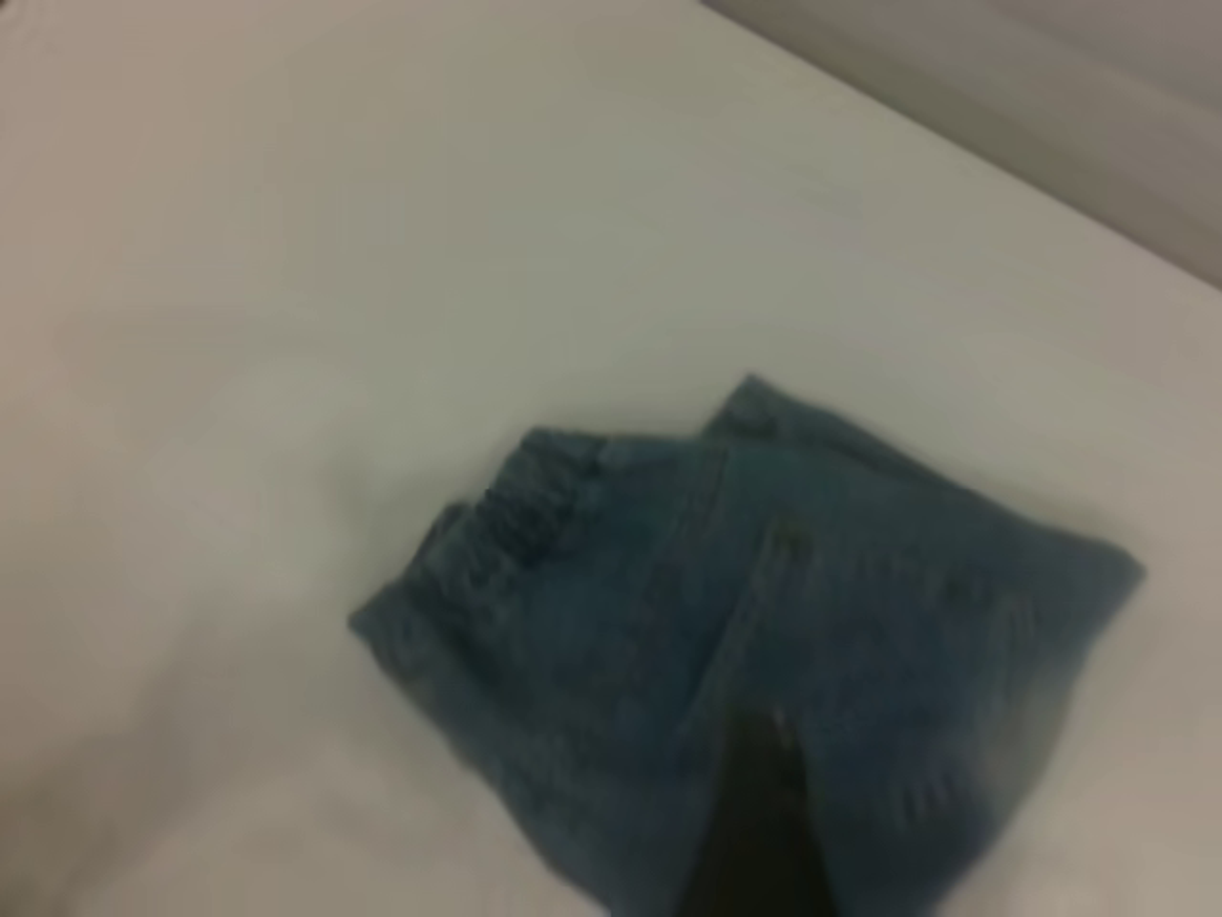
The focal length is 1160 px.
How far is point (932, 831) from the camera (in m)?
0.487
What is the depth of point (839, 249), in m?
0.604
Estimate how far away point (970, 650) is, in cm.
50.2
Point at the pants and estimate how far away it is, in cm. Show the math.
Position in the image: (821, 650)
Edge pixels: (439, 517), (1015, 808)
Size in the image = √((1015 − 439)² + (808 − 517)²) = 645 px
True size ≈ 29.3 cm
Depth = focal length × true size ÷ size in the image = 1160 × 29.3 ÷ 645 = 52.7 cm
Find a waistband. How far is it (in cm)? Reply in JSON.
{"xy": [518, 505], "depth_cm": 55.0}
